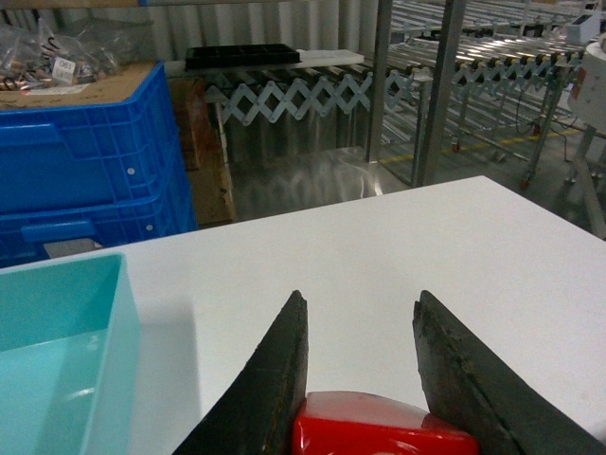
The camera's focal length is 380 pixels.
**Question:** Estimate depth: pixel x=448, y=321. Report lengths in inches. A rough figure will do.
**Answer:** 3 inches

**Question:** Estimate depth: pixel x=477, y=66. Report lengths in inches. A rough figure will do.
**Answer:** 71 inches

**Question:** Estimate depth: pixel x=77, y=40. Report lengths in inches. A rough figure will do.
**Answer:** 29 inches

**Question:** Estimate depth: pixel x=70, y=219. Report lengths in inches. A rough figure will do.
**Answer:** 24 inches

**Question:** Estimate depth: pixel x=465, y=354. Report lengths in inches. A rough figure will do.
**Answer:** 3 inches

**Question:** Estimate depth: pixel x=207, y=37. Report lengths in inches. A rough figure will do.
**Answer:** 76 inches

